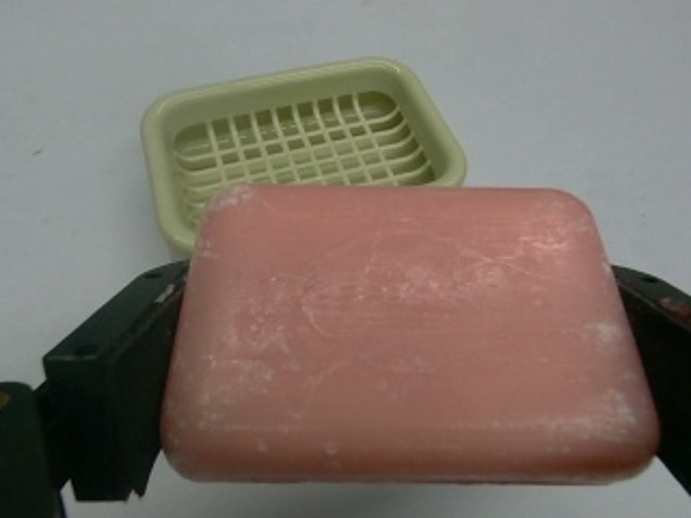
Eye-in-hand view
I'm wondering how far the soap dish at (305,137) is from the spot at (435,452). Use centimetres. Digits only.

17.0

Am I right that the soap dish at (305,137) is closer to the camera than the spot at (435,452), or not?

No

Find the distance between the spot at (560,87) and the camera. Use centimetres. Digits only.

26.7

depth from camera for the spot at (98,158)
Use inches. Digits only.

8.5

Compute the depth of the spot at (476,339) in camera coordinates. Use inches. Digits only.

2.7

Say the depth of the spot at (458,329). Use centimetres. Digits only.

6.9

